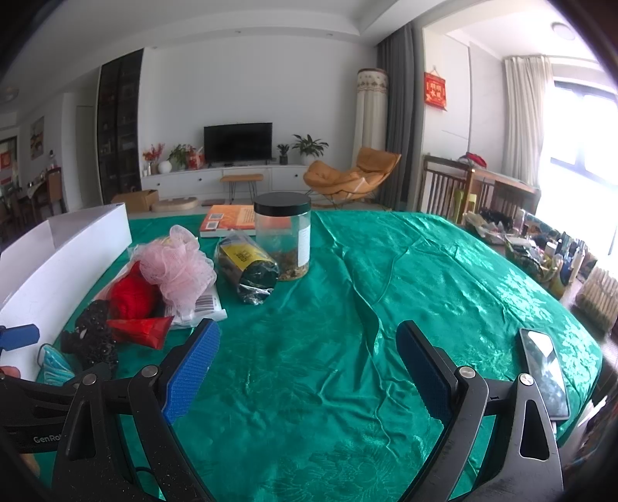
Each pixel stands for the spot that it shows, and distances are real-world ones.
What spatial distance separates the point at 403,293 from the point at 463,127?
2.827m

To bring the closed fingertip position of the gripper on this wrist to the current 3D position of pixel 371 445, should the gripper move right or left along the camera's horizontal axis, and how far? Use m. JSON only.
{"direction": "right", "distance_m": 0.052}

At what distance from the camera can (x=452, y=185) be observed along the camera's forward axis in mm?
1841

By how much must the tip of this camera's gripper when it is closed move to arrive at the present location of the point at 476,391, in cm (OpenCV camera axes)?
(5.3, 0.7, -7.8)

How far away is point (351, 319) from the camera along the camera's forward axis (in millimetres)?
282

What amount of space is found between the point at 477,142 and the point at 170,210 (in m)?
3.719

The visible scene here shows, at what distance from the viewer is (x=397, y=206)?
2.483 meters

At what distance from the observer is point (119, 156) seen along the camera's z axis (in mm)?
2270

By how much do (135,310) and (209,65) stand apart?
125.85 inches

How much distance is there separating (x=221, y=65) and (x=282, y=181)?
5.799ft

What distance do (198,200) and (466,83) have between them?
11.673 ft

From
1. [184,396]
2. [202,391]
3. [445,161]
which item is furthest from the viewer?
[445,161]

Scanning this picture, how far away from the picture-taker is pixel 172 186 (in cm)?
255.3

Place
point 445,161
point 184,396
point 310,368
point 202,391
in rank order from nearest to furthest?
point 184,396
point 202,391
point 310,368
point 445,161

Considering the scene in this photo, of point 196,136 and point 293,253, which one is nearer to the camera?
point 293,253

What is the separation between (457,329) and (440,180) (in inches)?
88.02

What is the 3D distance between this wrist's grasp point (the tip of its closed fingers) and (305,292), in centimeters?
20.1

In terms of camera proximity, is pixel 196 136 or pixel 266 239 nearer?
pixel 266 239

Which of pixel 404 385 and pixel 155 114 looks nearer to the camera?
pixel 404 385

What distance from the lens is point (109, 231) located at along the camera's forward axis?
355mm

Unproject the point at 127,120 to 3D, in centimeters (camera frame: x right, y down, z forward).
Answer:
(-232.9, -175.5, 207.6)

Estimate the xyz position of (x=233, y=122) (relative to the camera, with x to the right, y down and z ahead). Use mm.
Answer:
(-872, -1609, 2485)

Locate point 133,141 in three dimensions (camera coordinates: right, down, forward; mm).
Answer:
(-2235, -1469, 2232)

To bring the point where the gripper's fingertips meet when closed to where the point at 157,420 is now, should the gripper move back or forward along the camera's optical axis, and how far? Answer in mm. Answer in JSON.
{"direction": "back", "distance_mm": 86}

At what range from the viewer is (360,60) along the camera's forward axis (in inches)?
88.44

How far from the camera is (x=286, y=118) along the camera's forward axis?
2551mm

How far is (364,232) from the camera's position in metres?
0.542
